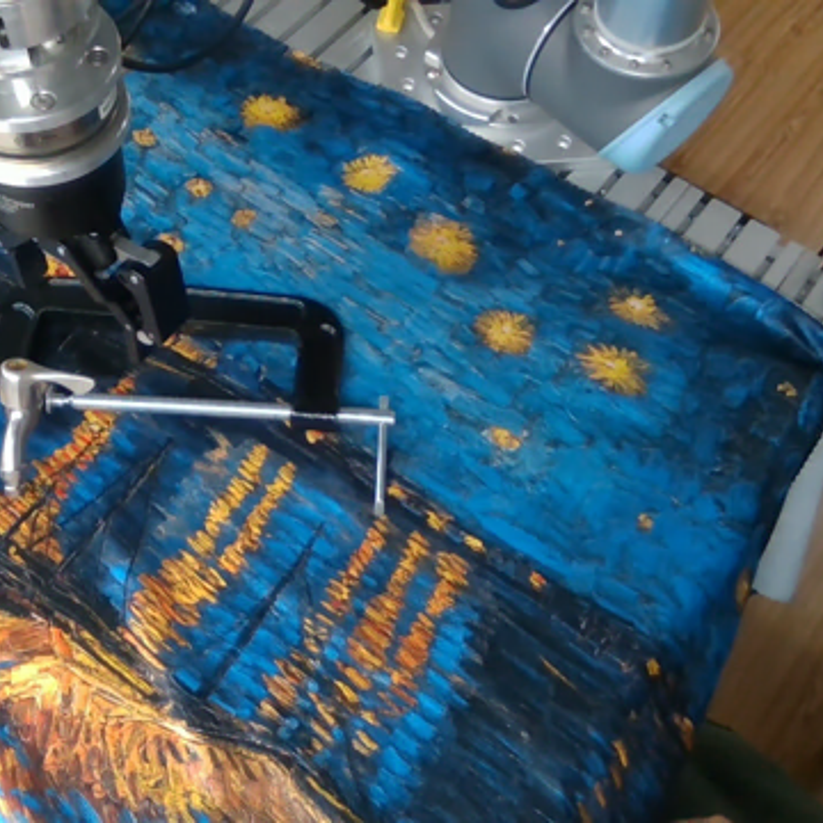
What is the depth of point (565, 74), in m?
0.89
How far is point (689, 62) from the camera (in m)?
0.82
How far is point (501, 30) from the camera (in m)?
0.92
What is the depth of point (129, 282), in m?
0.54
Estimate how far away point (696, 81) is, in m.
0.84
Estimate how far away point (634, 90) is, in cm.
83.9
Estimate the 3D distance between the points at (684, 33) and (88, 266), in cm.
51.0
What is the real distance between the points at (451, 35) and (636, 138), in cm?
21.5
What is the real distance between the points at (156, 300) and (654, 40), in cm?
48.2
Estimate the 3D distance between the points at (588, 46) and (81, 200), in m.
0.51
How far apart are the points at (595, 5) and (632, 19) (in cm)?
4.2
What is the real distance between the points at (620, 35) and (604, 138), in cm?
9.8
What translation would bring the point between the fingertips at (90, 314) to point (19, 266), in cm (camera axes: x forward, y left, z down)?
-1.2, 4.0, -2.8
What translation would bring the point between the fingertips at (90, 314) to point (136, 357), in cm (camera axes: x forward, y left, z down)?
-2.8, -3.2, 2.8
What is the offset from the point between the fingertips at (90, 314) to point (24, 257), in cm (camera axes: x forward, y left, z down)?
-1.5, 3.7, -3.3
